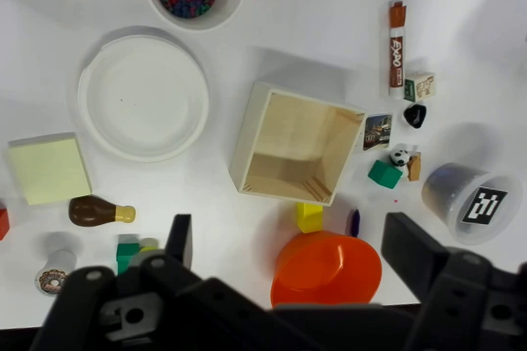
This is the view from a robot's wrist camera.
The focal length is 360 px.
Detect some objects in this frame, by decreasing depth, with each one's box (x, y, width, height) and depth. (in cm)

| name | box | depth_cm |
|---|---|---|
| orange bowl | [270, 231, 112, 76] | 59.4 |
| toy soccer ball | [390, 150, 20, 17] | 53.0 |
| clear plastic cup | [422, 163, 101, 82] | 52.6 |
| green cube | [368, 160, 35, 29] | 52.6 |
| wooden box | [230, 82, 135, 124] | 49.9 |
| green cube | [116, 243, 24, 31] | 49.6 |
| brown bottle toy | [69, 195, 67, 32] | 46.5 |
| brown Expo marker | [389, 1, 17, 98] | 46.3 |
| yellow sticky note pad | [8, 136, 84, 69] | 43.9 |
| white paper plate | [78, 35, 131, 127] | 43.4 |

